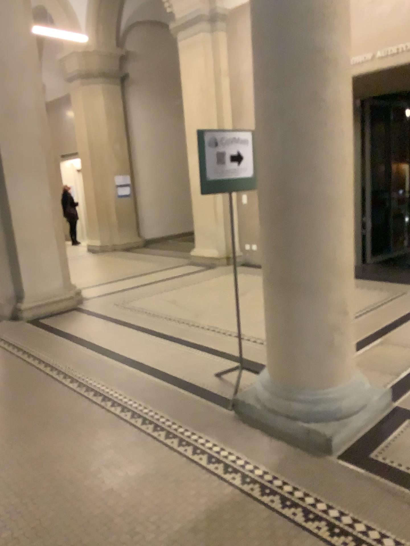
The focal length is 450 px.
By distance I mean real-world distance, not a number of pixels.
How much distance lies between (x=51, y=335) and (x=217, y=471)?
2.98 meters

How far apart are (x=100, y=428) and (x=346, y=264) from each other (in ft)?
5.93

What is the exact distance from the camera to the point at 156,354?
13.3 ft

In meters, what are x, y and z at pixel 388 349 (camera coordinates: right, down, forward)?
(1.53, 0.69, 3.73)

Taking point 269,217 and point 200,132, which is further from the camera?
point 200,132

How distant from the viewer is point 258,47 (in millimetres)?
2324

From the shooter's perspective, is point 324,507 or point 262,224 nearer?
point 324,507

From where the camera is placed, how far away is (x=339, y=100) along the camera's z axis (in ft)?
7.62

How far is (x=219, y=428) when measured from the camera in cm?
274

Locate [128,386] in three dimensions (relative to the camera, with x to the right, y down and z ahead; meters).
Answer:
(-0.58, 0.91, 3.46)

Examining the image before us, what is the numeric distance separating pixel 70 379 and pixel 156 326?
1298 millimetres

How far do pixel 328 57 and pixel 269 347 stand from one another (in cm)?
161

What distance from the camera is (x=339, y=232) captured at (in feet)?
8.05

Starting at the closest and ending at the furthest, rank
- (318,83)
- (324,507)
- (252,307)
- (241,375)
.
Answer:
(324,507), (318,83), (241,375), (252,307)

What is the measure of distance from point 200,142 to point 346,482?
6.75 ft

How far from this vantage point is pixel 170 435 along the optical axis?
2713 millimetres

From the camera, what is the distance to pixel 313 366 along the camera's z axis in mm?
2578

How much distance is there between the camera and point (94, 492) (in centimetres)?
224

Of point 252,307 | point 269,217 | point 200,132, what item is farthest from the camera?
point 252,307

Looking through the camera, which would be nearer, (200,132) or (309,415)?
(309,415)

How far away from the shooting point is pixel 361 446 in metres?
2.46

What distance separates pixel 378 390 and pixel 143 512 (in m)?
1.54

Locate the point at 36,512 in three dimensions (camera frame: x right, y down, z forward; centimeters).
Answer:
(-80, 116, 214)
